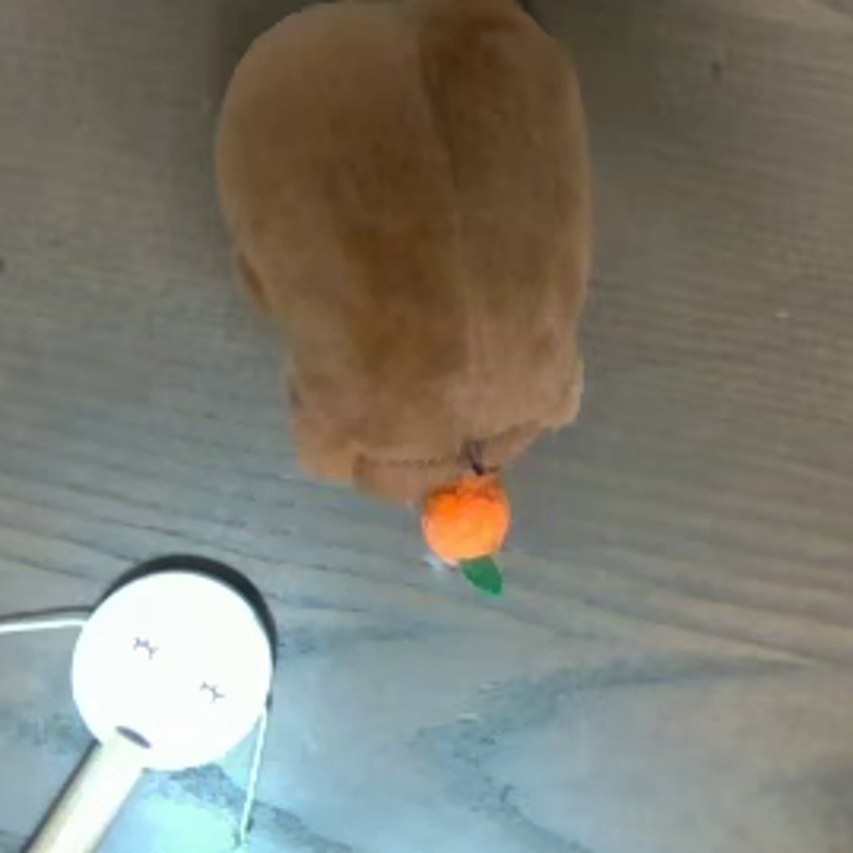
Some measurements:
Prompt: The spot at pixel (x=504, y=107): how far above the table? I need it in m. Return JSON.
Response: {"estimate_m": 0.081}

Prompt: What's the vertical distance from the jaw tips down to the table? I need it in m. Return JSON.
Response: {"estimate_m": 0.188}

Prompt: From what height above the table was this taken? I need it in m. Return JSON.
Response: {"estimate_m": 0.282}

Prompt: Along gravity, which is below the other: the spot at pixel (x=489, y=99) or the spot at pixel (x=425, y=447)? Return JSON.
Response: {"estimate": "spot at pixel (x=425, y=447)"}

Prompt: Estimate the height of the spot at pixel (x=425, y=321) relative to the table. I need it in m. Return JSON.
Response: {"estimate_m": 0.078}

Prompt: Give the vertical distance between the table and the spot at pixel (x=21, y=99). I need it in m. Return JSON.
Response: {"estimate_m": 0.000}

